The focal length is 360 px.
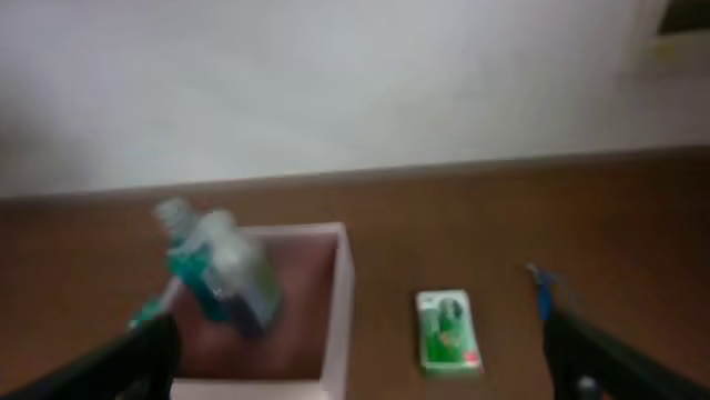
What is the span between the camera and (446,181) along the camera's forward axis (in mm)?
626

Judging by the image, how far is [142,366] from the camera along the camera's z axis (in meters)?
0.082

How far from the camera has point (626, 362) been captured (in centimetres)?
6.2

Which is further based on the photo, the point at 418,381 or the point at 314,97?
the point at 314,97

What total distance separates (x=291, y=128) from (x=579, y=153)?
0.512m

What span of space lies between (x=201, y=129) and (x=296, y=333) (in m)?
0.415

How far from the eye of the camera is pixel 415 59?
54.5 centimetres

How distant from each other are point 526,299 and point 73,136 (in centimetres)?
81.3

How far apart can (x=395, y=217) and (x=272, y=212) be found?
21.3cm

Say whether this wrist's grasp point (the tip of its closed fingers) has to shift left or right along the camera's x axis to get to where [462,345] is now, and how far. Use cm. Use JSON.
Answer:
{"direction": "right", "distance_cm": 11.4}

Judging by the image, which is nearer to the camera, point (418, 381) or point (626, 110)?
point (418, 381)

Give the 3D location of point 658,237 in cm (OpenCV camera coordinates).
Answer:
(40.8, 5.1, 47.4)

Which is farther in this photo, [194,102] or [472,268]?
[194,102]

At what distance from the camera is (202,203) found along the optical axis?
0.669m

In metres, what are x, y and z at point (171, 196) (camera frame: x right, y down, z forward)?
(-0.353, -0.005, 0.702)

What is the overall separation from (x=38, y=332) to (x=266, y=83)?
48.1cm

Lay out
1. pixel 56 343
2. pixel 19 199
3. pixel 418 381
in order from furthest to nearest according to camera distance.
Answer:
pixel 19 199 → pixel 56 343 → pixel 418 381

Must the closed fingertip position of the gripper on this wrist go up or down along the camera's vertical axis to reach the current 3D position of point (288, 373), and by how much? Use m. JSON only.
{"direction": "down", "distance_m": 0.159}

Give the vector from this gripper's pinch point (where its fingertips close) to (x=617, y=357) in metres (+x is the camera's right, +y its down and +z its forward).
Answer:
(0.048, -0.006, -0.031)

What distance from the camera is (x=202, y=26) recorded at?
536 millimetres

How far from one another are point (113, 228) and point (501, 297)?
654mm

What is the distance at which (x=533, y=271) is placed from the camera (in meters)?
0.460

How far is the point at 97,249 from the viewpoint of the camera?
0.610 m

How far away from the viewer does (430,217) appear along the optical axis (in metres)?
0.562

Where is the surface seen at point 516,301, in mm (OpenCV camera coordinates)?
(197, 123, 429)

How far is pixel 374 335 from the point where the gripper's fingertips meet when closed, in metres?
0.352

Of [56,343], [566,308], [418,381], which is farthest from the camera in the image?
[56,343]
